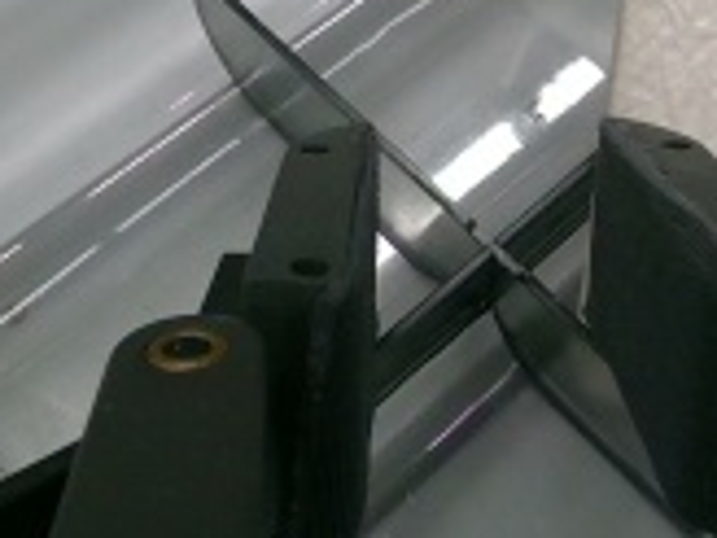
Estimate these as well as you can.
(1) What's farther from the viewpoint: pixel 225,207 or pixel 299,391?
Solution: pixel 225,207
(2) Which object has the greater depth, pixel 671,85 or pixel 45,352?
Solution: pixel 45,352
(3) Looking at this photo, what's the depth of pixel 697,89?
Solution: ~10.1 centimeters
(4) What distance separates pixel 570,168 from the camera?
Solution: ~13.9 centimeters
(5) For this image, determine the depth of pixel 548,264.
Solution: ~13.1 centimeters
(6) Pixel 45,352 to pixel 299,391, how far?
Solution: ~7.5 centimeters
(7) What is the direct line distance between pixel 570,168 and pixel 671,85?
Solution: ~3.8 centimeters
